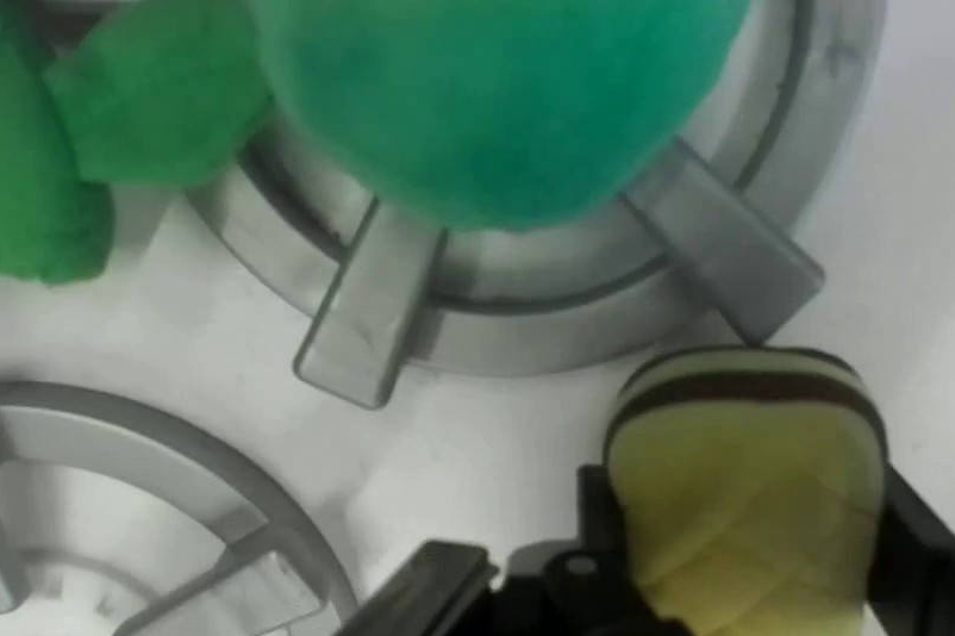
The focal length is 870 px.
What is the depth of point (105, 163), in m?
0.130
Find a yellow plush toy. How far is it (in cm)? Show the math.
Pixel: (754, 560)
Edges: (622, 511), (876, 539)
Size in pixels = √((876 - 622)² + (539 - 511)²) = 256 px
Actual size ≈ 4.3 cm
Distance from the camera = focal length · actual size / size in pixels = 870 · 4.3 / 256 = 14.6 cm
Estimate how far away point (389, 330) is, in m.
0.161
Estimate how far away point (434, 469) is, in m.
0.187
